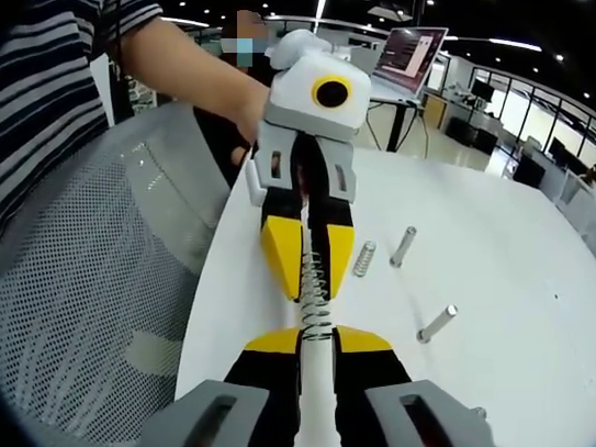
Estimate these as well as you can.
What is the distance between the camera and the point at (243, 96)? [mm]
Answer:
244 mm
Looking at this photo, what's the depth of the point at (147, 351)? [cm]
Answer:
17 cm
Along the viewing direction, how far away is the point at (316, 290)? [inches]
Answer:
5 in
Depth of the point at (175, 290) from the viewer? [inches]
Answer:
9 in
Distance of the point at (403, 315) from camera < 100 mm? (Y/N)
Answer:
N
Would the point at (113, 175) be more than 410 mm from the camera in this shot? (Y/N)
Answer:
N
